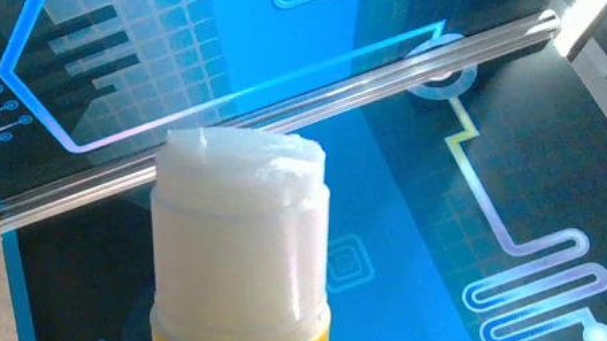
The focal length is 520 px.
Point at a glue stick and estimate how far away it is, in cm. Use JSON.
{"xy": [241, 196], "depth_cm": 5.8}
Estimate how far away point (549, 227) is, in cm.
75.4
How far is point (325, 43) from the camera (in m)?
0.750
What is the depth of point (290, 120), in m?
0.850
